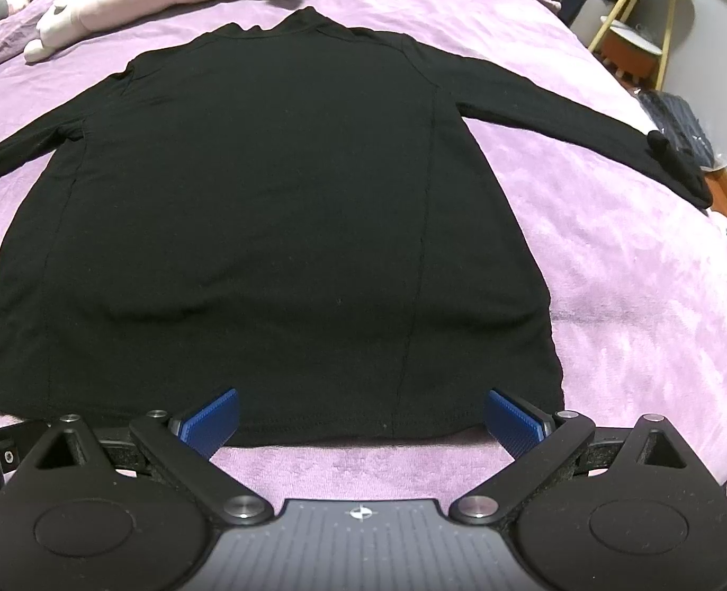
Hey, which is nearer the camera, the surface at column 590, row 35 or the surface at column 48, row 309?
The nearer one is the surface at column 48, row 309.
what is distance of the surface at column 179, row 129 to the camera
Depth: 33.0 cm.
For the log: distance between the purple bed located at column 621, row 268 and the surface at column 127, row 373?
It's about 36.9 cm.
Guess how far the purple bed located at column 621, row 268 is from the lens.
It's roughly 26.8 cm from the lens.
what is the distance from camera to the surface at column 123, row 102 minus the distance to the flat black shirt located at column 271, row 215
By about 8.9 cm.
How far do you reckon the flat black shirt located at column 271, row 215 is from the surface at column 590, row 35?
Best guess: 228.3 cm.
